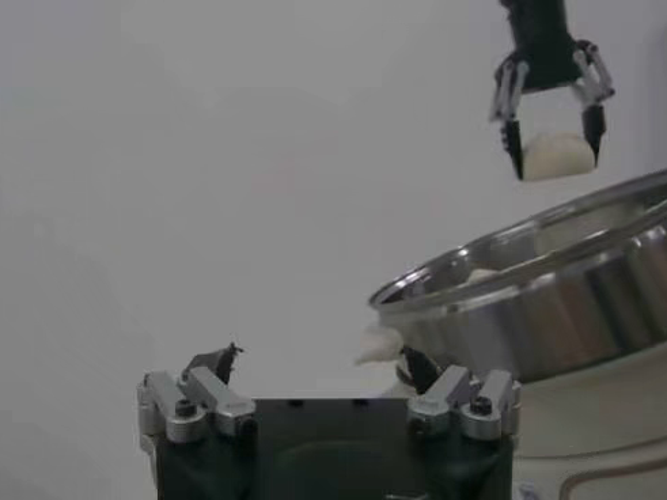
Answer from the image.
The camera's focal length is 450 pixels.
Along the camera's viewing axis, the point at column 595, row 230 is 47.0 cm out.
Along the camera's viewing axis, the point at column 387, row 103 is 78.2 cm out.
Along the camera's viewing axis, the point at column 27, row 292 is 61.1 cm out.
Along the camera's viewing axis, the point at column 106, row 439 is 62.6 cm out.
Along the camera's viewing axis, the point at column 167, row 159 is 67.8 cm out.
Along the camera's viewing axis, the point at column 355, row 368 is 72.6 cm out.
